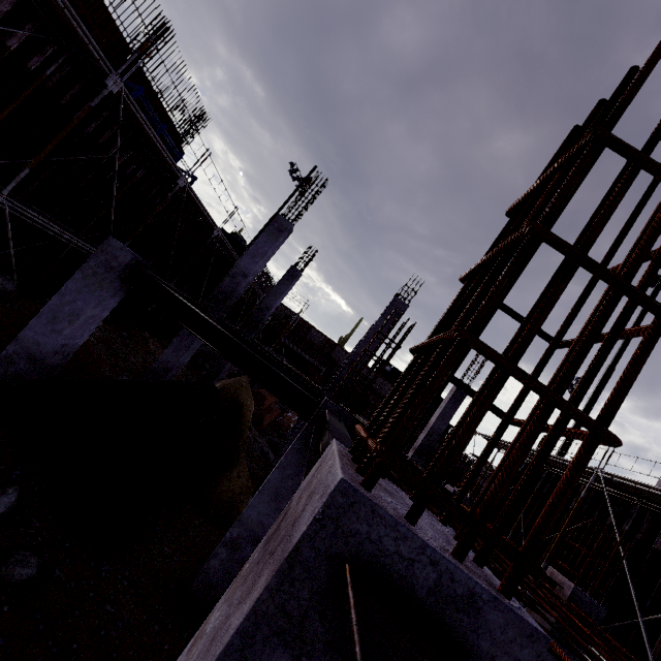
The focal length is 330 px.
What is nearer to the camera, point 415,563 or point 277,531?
point 415,563

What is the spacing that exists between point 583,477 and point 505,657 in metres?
14.7

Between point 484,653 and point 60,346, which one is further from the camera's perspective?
point 60,346

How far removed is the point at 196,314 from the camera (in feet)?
20.4

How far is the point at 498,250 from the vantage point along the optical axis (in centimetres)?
115

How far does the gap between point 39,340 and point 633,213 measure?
782 centimetres

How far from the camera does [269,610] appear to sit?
30.1 inches

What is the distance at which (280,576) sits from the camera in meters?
0.78

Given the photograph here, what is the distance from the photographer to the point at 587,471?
1082cm

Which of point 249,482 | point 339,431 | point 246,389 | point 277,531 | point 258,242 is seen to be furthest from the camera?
point 246,389

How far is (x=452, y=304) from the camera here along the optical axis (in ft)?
4.66

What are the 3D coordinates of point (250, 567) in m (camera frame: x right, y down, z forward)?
(-0.28, 0.83, 1.15)

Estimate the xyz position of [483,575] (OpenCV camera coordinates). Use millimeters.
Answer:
(421, 673, 907)

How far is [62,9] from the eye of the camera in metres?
6.98

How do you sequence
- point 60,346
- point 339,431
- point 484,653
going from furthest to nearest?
point 60,346
point 339,431
point 484,653

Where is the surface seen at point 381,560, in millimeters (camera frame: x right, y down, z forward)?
(122, 547, 786)

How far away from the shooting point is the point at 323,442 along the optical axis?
14.1ft

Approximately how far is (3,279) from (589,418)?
13475mm

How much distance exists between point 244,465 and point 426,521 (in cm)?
1055

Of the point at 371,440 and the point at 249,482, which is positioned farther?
the point at 249,482

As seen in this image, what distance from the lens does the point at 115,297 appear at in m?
6.39

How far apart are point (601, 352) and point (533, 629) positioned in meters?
0.82

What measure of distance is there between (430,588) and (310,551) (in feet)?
0.97
